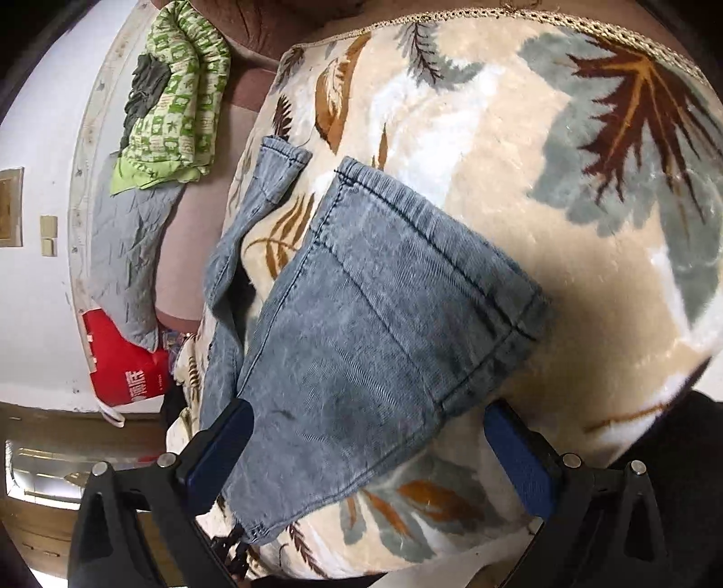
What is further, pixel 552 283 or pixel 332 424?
pixel 332 424

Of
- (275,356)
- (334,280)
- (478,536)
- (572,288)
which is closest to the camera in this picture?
(572,288)

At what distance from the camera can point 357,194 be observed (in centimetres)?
16.2

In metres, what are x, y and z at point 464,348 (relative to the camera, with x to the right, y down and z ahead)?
(0.041, 0.013, 0.109)

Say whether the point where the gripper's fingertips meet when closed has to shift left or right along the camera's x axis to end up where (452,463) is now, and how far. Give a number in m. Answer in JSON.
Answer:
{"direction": "right", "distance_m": 0.041}

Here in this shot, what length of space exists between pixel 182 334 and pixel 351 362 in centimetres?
87.0

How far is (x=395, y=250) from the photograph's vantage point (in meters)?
0.136

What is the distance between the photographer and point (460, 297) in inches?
4.31

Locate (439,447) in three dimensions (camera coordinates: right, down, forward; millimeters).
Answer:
(37, 64, 123)

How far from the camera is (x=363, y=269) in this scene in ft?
0.506

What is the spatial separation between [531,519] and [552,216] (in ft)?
0.417

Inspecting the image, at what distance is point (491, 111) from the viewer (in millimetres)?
95

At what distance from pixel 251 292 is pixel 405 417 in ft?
0.857

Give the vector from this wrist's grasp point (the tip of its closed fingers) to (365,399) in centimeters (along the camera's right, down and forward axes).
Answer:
(-0.1, 1.0, 2.3)

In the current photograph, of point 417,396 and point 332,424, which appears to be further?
point 332,424

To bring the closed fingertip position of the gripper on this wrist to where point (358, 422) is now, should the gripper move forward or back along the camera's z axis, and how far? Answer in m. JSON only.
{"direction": "forward", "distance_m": 0.029}

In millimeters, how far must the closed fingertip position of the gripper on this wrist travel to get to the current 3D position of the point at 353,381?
32

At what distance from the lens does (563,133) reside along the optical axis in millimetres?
72

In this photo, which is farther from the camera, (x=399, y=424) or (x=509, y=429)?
(x=399, y=424)

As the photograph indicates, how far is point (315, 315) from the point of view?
0.191 metres

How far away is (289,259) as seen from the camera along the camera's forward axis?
0.759 feet

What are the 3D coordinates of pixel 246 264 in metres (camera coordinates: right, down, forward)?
(-0.122, -0.054, 0.262)

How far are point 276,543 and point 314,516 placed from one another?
181 millimetres

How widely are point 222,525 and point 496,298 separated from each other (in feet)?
2.746

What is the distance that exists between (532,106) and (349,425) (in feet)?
0.656

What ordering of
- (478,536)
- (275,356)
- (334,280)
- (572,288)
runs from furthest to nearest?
(275,356), (334,280), (478,536), (572,288)

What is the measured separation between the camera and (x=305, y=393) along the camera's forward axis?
20.2 cm
